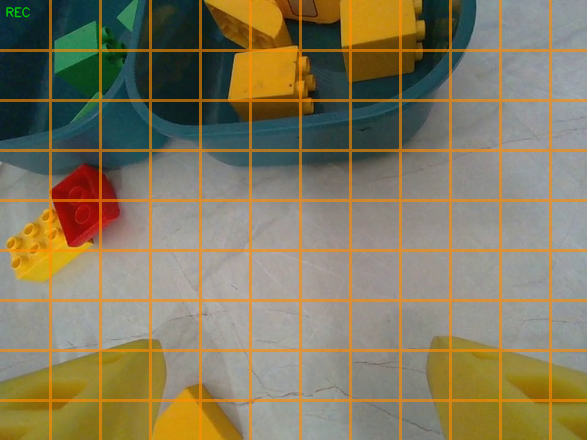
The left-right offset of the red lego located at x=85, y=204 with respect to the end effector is 13.4 cm to the left.
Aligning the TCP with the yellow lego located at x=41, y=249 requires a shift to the left.
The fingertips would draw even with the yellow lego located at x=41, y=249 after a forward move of 13.3 cm.
